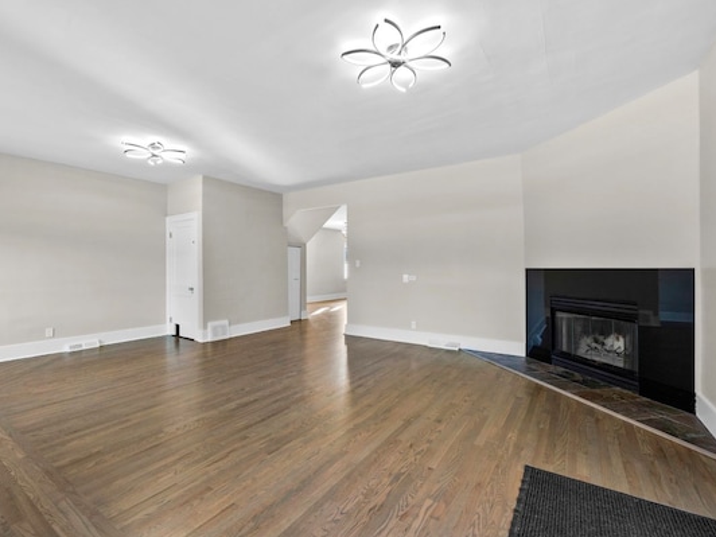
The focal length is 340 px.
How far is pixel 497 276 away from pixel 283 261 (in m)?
4.13

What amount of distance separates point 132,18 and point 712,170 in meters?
4.16

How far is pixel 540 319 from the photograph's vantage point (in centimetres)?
467

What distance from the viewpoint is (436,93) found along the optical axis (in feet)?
10.2

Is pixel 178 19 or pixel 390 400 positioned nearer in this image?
pixel 178 19

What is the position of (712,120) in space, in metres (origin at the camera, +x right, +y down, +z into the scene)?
(2.63, -1.11, 2.73)

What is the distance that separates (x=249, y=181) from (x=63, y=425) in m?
4.39

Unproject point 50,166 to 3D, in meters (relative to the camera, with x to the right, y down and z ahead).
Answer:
(-4.56, -1.52, 4.68)

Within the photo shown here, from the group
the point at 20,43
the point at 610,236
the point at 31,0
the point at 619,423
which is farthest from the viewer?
the point at 610,236

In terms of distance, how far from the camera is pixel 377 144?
173 inches

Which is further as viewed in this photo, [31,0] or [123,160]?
[123,160]

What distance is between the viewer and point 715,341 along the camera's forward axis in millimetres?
2711

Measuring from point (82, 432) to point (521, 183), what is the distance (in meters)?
5.57

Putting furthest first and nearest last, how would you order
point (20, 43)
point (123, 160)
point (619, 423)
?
point (123, 160) → point (619, 423) → point (20, 43)

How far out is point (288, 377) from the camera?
3.89 meters

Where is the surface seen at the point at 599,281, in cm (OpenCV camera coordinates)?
(257, 14, 386)

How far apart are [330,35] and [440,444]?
2.92m

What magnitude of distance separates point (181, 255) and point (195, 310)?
3.45 feet

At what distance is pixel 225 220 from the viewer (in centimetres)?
593

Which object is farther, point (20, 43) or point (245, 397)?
point (245, 397)

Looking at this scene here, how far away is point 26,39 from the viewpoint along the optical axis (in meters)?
2.09

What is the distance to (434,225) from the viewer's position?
5.55 metres

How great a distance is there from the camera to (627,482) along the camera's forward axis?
84.6 inches
